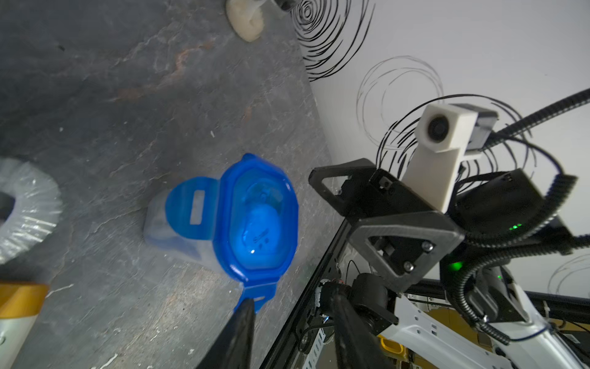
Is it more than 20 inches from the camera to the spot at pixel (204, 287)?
No.
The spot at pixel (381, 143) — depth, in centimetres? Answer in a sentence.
From the lens, the spot at pixel (381, 143) is about 55.4 centimetres away.
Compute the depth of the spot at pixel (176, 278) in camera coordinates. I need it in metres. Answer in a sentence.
Seen from the camera, the spot at pixel (176, 278) lies at a depth of 0.233 metres.
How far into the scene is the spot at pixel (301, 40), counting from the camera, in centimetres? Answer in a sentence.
The estimated depth of the spot at pixel (301, 40) from the camera is 55.6 centimetres.
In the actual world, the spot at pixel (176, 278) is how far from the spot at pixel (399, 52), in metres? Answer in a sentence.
The spot at pixel (176, 278) and the spot at pixel (399, 52) sit about 0.577 metres from each other.
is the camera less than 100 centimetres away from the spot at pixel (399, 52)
Yes.
